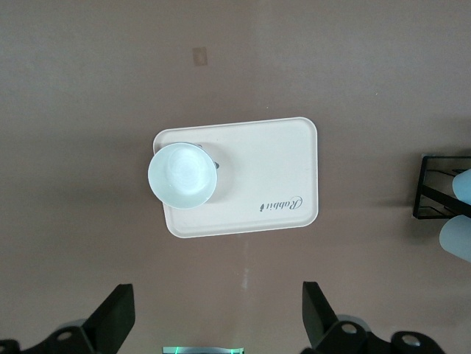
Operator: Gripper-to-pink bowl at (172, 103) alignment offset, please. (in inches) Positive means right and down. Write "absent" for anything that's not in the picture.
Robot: absent
Operator: Where in the image can you see the white bowl? Write "absent" for anything that's not in the picture.
Robot: (183, 174)
Operator: how much left or right till im lined up with the cream tray at (272, 162)
(in inches) Use signs: + is right. Write "absent" for anything that's not in the picture.
Robot: 3.0
